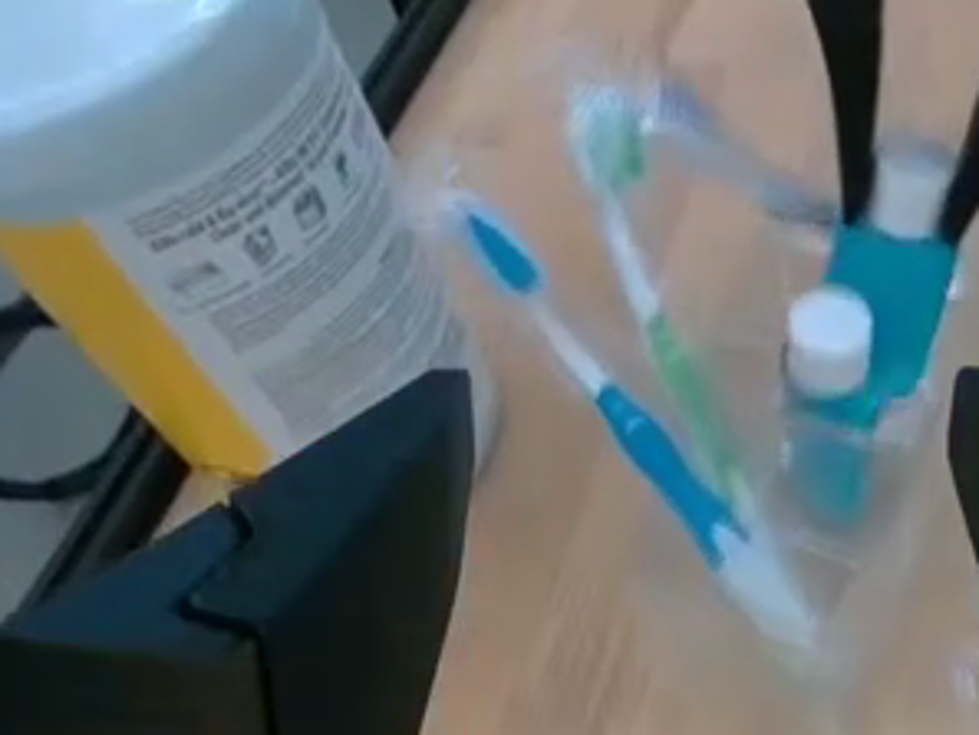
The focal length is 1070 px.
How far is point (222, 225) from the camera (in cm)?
25.8
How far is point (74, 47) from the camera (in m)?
0.24
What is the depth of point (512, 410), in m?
0.41
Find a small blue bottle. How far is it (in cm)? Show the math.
Pixel: (888, 262)
Opposite edges: (873, 344), (920, 142)
Span in pixels = √((920 − 873)² + (344 − 142)²) = 207 px
Physical span ≈ 5.7 cm
Distance = focal length × physical span ÷ span in pixels = 1070 × 5.7 ÷ 207 = 29.5 cm
